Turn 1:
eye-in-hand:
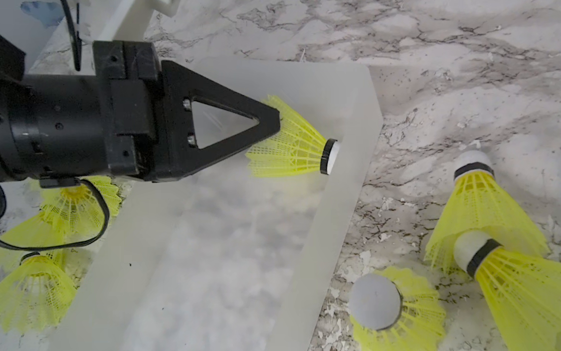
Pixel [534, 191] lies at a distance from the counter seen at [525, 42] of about 12.3cm.
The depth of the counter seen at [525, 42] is 25.1cm.
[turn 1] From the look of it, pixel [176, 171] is 21.4cm from the camera.
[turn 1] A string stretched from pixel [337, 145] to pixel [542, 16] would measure 19.8cm.
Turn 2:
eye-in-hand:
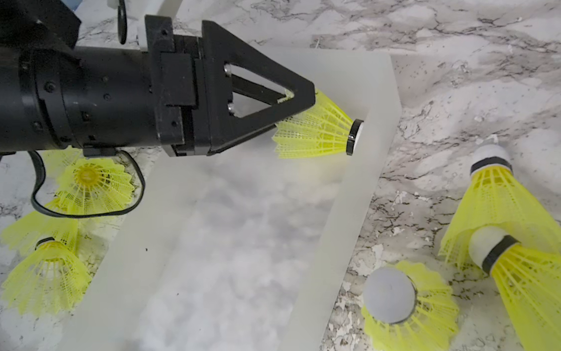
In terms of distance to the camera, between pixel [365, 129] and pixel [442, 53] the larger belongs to pixel [442, 53].
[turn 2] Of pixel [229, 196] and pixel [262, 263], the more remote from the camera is pixel [229, 196].
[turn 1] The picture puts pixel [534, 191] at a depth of 20.0cm.
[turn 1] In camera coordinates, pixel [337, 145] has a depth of 24.5cm.
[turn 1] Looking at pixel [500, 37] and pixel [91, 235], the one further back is pixel [91, 235].
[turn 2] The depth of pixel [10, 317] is 39.2cm.
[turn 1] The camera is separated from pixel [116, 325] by 29.7cm.
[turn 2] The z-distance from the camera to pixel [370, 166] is 23.9cm.
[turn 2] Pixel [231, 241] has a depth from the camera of 29.6cm.
